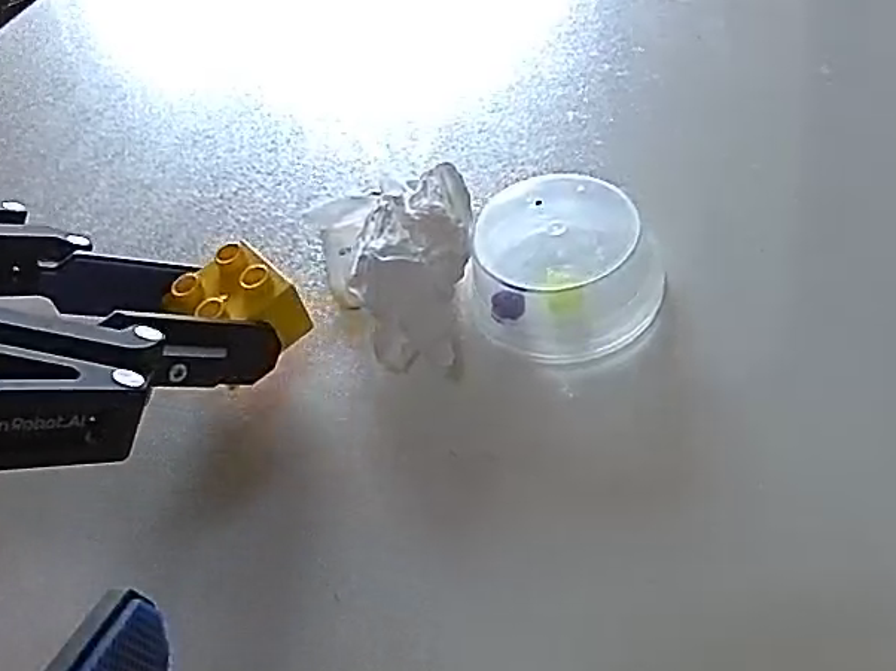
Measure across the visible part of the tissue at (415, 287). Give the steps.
Actual size: about 5.4 cm
Edges: (383, 191), (442, 366)
Size in pixels = sqrt((442 - 383)^2 + (366 - 191)^2) = 185 px
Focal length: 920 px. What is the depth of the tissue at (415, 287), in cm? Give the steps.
Depth = focal length * actual size / size in pixels = 920 * 5.4 / 185 = 26.9 cm
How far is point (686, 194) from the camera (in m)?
0.300
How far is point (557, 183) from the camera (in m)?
0.273
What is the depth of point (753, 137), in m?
0.316
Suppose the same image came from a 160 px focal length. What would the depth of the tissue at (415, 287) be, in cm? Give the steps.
Depth = focal length * actual size / size in pixels = 160 * 5.4 / 185 = 4.7 cm
